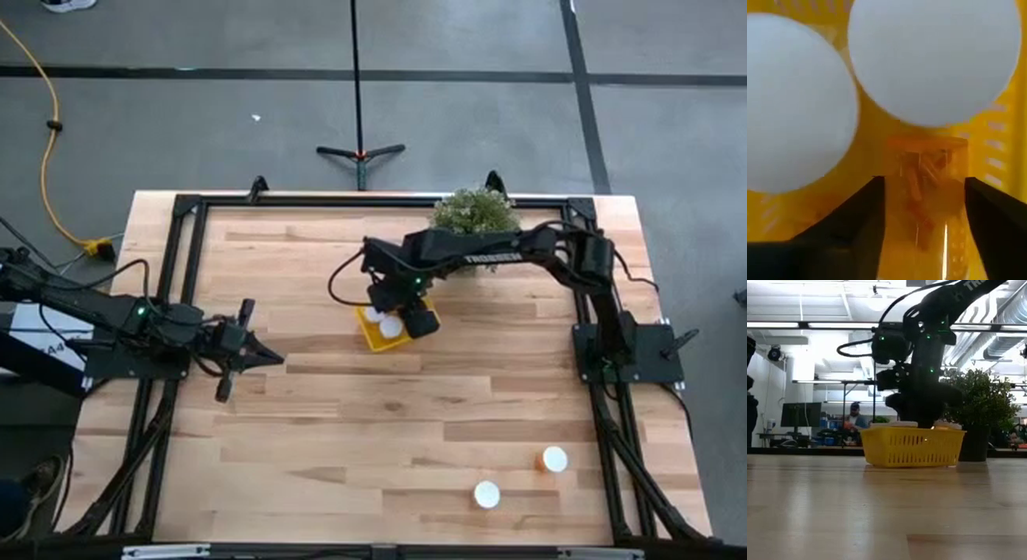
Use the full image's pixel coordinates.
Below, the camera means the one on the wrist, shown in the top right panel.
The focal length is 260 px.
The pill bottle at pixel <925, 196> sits 0.5 inches from the gripper's fingertips.
